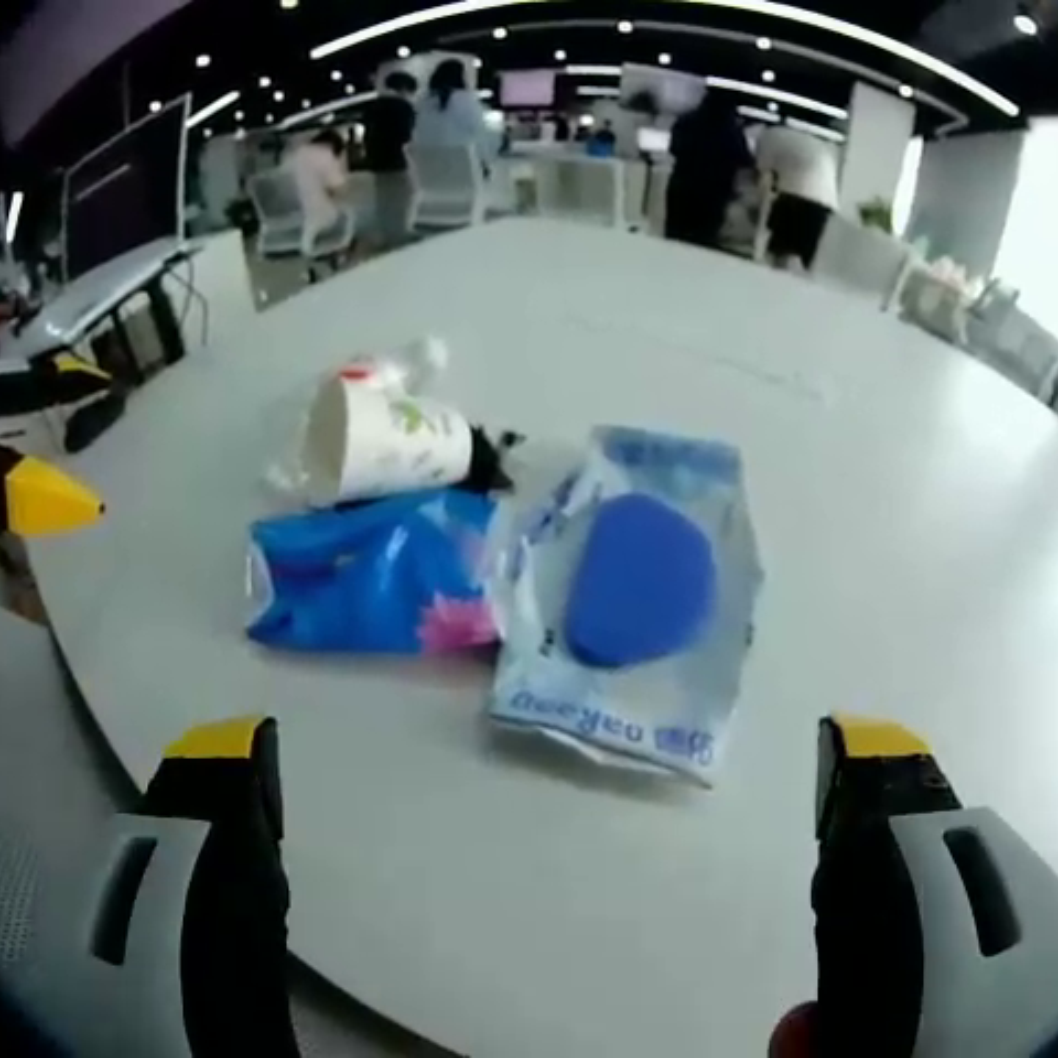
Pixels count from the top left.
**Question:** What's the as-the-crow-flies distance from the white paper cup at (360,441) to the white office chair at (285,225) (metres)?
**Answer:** 2.654m

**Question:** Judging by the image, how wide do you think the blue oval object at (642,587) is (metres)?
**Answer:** 0.072m

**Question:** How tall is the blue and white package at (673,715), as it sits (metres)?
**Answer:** 0.025m

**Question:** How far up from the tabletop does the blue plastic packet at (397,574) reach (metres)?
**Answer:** 0.043m

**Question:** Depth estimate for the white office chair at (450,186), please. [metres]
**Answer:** 1.916m

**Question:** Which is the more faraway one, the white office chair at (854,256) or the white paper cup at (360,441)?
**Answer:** The white office chair

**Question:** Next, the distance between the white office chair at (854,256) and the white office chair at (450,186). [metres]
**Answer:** 1.960m

